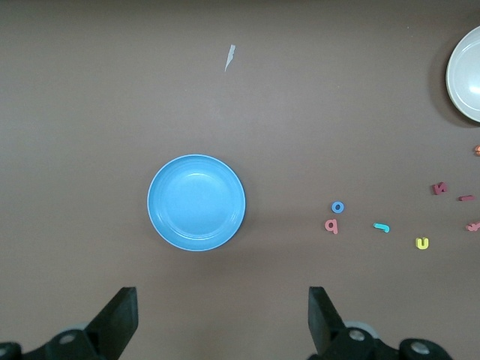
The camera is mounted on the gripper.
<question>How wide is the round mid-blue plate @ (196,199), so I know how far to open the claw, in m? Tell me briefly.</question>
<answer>The estimated width of the round mid-blue plate @ (196,199) is 0.197 meters.</answer>
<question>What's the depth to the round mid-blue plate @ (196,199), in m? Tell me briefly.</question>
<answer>The range from the camera to the round mid-blue plate @ (196,199) is 0.606 meters.</answer>
